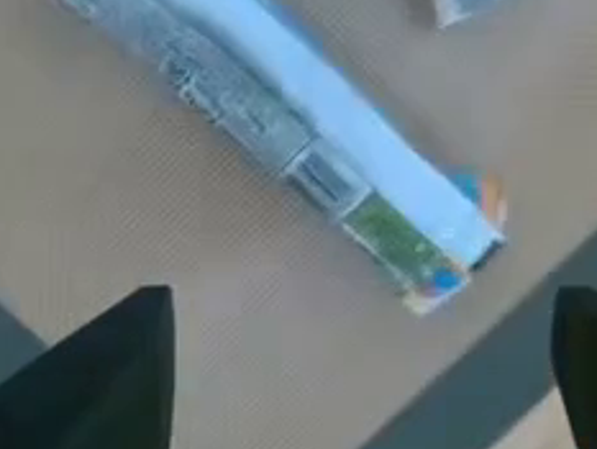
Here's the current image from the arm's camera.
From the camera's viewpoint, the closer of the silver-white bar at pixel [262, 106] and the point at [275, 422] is the silver-white bar at pixel [262, 106].
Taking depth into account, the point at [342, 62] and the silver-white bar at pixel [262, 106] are 1.2 inches apart.
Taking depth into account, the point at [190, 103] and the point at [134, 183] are 1.0 inches apart.
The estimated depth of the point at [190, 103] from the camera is 8.6 inches.
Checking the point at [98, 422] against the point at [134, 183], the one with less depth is the point at [98, 422].
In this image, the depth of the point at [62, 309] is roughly 8.9 inches.
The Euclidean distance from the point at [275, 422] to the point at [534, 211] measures 3.7 inches.
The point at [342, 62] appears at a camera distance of 8.7 inches.
